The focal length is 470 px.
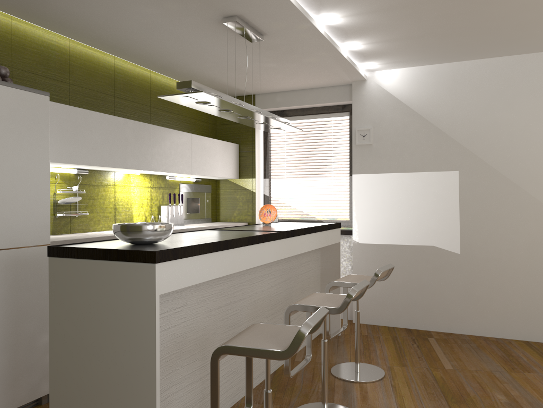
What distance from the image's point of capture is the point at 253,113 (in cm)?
342

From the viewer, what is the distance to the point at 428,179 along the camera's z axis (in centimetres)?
488

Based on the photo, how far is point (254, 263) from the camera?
9.69 feet

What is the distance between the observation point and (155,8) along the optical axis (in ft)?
10.5

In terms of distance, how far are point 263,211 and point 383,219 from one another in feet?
4.85

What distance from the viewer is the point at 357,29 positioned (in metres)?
3.85

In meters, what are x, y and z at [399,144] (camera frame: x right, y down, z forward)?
(1.36, -0.63, 5.00)

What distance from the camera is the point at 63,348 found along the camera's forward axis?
2288mm

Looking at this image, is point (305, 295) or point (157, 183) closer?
point (305, 295)

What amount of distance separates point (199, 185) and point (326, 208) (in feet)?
5.10

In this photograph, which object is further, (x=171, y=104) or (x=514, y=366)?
(x=171, y=104)

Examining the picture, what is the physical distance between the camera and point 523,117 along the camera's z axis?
4.53 metres

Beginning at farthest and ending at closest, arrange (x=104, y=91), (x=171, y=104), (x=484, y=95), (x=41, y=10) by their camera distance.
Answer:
(x=171, y=104) → (x=484, y=95) → (x=104, y=91) → (x=41, y=10)

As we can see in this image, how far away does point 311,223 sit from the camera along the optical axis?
4.56 m

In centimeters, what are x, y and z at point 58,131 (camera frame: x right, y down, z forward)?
(-154, -52, 339)

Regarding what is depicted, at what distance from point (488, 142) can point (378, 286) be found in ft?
6.08

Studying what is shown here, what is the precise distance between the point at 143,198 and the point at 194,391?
98.0 inches

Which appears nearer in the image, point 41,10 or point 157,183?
point 41,10

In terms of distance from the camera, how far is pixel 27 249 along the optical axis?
118 inches

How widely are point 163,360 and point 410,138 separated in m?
3.56

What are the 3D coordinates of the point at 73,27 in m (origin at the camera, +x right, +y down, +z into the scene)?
(-1.50, -1.33, 3.56)

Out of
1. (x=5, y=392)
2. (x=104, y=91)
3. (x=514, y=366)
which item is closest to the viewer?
(x=5, y=392)

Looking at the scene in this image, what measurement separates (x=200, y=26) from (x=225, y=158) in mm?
2194
